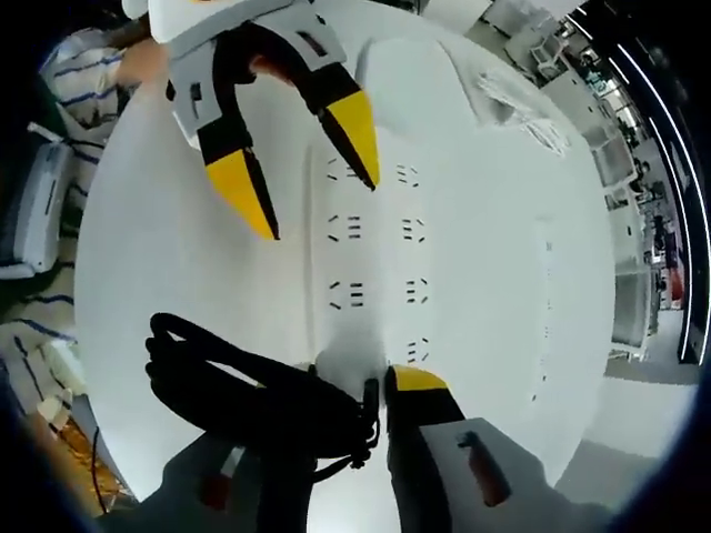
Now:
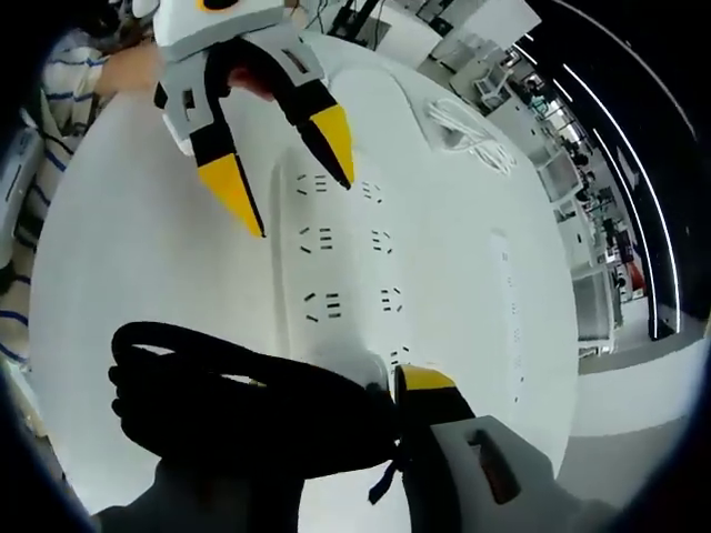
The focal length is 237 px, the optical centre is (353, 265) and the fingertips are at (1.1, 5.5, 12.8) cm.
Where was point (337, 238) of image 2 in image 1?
[365, 227]
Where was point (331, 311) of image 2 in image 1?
[354, 300]
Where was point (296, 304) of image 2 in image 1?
[321, 291]
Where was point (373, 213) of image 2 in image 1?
[407, 199]
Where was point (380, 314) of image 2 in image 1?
[402, 306]
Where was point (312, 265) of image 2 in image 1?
[339, 254]
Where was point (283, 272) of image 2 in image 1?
[312, 259]
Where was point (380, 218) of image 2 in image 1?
[414, 204]
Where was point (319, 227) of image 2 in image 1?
[348, 215]
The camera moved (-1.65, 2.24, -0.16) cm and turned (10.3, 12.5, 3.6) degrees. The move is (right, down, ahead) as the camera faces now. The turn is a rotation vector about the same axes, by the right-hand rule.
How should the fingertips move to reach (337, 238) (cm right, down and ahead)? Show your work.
Match in image 1: (365, 227)
Lens distortion: small
Without the rotation = (365, 227) rotated by (-10.3, -12.5, -3.6) degrees = (312, 271)
Disparity in y = 271 - 238 = 33 px
Pixels from centre = 271 - 265 = 6 px
Depth = (focal length * move down - pixels from centre * move ahead) / disparity = (237 * 2.24 - 6 * (-0.16)) / 33 = (530.88 - (-0.96)) / 33 = 531.84 / 33 = 16.1 cm
Right of the camera = (x - centre x) * depth / focal length = (337 - 353) * 16.1 / 237 = -1.1 cm
Down from the camera = (y - centre y) * depth / focal length = (238 - 265) * 16.1 / 237 = -1.8 cm
From the fingertips = (right, down, depth) - fingertips = (-1.1, -1.8, 16.1) - (1.1, 5.5, 12.8) = (-2.2, -7.3, 3.3) cm
Is that point where the fingertips would close? no
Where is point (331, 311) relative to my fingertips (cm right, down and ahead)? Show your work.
Match in image 1: (354, 300)
Lens distortion: small
Without the rotation = (354, 300) rotated by (-10.3, -12.5, -3.6) degrees = (304, 348)
Disparity in y = 348 - 311 = 37 px
Pixels from centre = 348 - 265 = 83 px
Depth = (focal length * move down - pixels from centre * move ahead) / disparity = (237 * 2.24 - 83 * (-0.16)) / 37 = (530.88 - (-13.28)) / 37 = 544.16 / 37 = 14.7 cm
Right of the camera = (x - centre x) * depth / focal length = (331 - 353) * 14.7 / 237 = -1.4 cm
Down from the camera = (y - centre y) * depth / focal length = (311 - 265) * 14.7 / 237 = 2.9 cm
From the fingertips = (right, down, depth) - fingertips = (-1.4, 2.9, 14.7) - (1.1, 5.5, 12.8) = (-2.5, -2.6, 1.9) cm
Is that point where the fingertips would close? no
